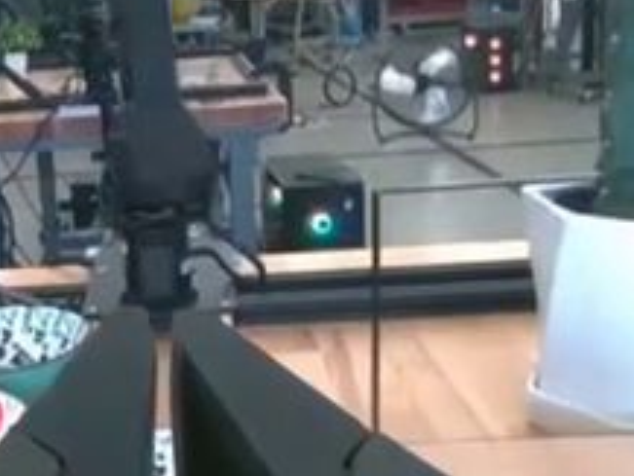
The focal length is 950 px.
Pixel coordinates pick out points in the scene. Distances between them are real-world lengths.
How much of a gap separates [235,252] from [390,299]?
13.6cm

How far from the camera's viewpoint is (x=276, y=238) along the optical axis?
2.805 meters

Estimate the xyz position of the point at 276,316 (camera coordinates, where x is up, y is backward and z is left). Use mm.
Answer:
(-65, -809, 36)

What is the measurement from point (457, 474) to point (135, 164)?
0.347 metres

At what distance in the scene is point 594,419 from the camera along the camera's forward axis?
60.4cm

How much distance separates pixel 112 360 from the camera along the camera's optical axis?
89 millimetres

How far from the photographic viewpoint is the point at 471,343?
0.765 meters

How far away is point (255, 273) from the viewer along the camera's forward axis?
843 mm

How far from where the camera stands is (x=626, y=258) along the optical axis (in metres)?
0.561

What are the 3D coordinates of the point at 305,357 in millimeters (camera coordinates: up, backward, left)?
(-88, -735, 12)

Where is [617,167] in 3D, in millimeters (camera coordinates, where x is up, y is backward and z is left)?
(39, -579, -158)

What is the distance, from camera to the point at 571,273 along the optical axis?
22.90 inches

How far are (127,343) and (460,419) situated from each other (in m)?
0.566

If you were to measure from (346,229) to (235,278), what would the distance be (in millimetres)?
2046

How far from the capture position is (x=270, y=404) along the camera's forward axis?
0.272ft

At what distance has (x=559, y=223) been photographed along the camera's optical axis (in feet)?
1.896
